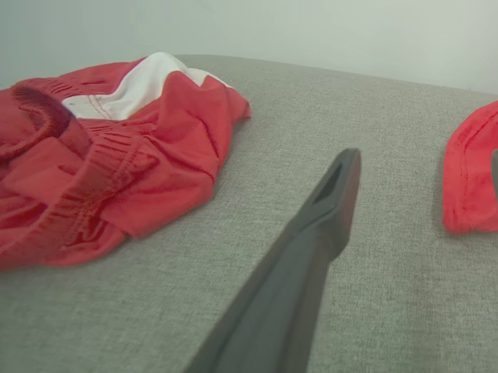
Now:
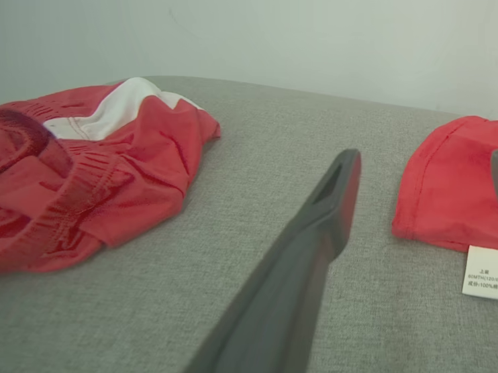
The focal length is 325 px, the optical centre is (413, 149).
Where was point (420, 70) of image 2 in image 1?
[453, 48]
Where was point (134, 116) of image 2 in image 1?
[159, 94]
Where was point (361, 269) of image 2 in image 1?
[411, 266]
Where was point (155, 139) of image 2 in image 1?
[182, 119]
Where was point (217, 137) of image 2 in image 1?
[247, 118]
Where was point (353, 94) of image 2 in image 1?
[381, 74]
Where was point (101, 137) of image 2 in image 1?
[123, 117]
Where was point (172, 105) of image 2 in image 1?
[199, 82]
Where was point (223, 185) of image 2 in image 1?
[254, 169]
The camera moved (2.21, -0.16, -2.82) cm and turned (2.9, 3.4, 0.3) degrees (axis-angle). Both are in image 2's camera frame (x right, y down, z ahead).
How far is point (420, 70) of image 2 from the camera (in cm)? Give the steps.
Match in image 1: (453, 48)
Lens distortion: small
Corrected for the turn = (453, 48) rotated by (-2.9, -3.4, -0.3) degrees = (433, 66)
Shift in x = 433 - 420 = 13 px
Pixels from centre = 433 - 413 = 20 px
Depth = (focal length * move right - pixels from centre * move ahead) / shift = (325 * 2.21 - 20 * (-2.82)) / 13 = (718.25 - (-56.4)) / 13 = 774.65 / 13 = 59.6 cm
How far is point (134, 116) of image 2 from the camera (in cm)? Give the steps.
Match in image 1: (159, 94)
Lens distortion: too large to triangulate
Estimated depth ~ 24.5 cm
